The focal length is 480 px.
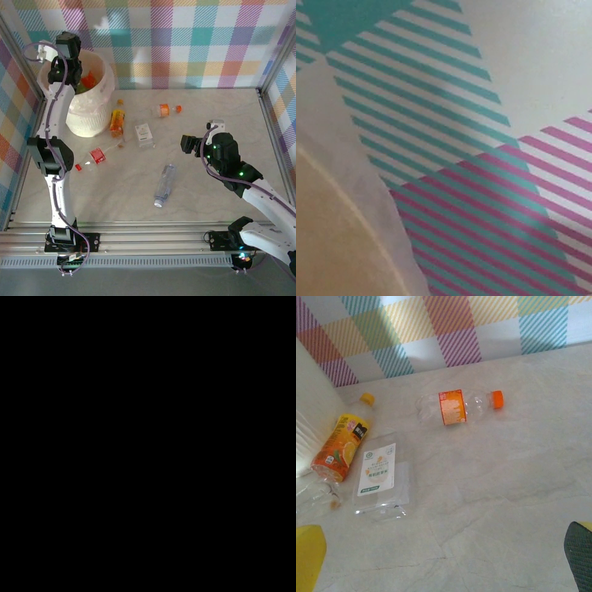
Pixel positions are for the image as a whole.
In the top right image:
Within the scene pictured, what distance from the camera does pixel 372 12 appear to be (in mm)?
262

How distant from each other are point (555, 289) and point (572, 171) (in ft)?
0.21

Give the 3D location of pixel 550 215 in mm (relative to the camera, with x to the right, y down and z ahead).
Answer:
(54, 34, 242)

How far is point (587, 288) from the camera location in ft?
0.79

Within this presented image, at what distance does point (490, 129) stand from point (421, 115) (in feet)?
0.13

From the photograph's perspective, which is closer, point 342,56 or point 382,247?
point 382,247

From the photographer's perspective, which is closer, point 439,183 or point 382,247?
point 382,247

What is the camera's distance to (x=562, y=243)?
0.24 m

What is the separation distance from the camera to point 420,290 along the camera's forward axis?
0.638 ft

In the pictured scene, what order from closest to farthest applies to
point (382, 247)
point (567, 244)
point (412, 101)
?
point (382, 247)
point (567, 244)
point (412, 101)

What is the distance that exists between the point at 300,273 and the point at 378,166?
0.328 ft

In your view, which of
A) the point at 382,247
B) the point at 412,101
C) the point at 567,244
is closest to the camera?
the point at 382,247

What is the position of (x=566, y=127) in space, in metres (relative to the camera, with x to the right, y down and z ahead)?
(0.059, -0.010, 0.231)

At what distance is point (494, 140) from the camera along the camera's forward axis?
0.25 meters

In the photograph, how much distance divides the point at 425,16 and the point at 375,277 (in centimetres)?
13.8

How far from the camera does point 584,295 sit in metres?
0.24

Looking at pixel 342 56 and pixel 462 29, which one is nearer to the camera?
pixel 462 29

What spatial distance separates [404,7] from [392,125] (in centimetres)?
6.4

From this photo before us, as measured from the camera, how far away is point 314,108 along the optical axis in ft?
0.95

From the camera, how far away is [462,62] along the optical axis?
247mm

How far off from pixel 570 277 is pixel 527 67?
10.9 cm

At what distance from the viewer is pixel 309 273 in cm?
18.7

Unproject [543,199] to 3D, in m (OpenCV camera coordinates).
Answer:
(0.050, 0.026, 0.242)
